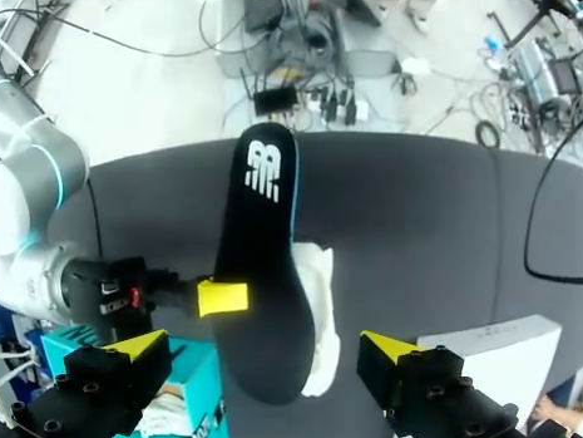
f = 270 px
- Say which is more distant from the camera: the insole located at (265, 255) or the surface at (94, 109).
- The surface at (94, 109), it's more distant.
